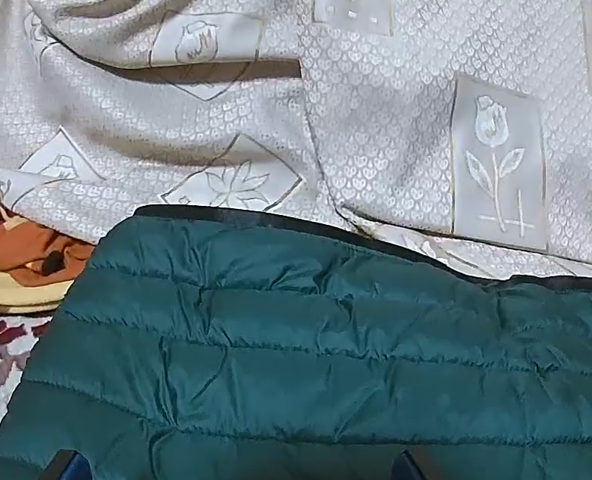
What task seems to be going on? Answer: Handling or folding a padded garment
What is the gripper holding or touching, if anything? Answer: The dark gripper tips at the bottom edge seem to be at the green quilted fabric, but it isn't clear whether they are gripping it.
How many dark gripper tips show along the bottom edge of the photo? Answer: Two
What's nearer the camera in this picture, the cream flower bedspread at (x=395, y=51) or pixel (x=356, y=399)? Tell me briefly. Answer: Pixel (x=356, y=399) sits closer.
